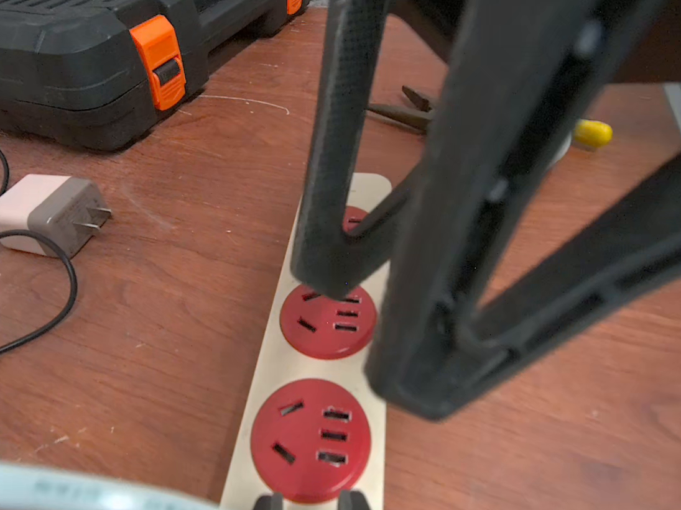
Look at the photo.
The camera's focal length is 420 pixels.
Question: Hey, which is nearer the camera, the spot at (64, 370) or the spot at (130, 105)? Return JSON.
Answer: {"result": "spot at (64, 370)"}

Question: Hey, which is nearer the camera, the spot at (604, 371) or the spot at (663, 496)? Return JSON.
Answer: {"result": "spot at (663, 496)"}

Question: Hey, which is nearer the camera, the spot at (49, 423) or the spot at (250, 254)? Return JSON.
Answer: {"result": "spot at (49, 423)"}

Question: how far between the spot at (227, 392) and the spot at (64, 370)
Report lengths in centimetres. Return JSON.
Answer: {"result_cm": 7}

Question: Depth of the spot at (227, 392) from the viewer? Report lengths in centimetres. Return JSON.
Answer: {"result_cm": 16}

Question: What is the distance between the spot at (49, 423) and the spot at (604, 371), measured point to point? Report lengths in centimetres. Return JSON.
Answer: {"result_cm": 21}

